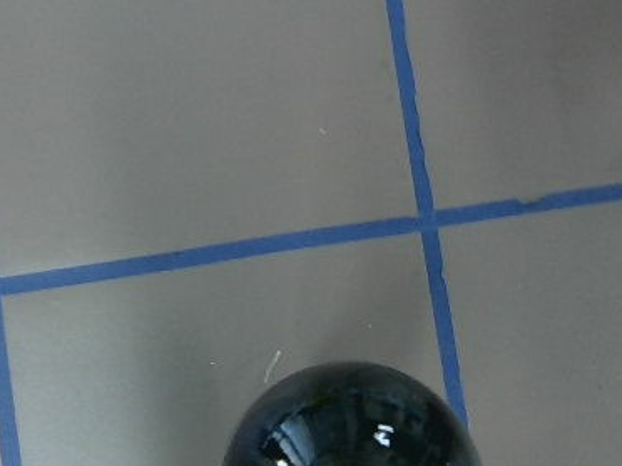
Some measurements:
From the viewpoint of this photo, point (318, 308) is 43 centimeters away.
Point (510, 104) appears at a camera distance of 45 centimeters.
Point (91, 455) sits 41 centimeters from the camera.
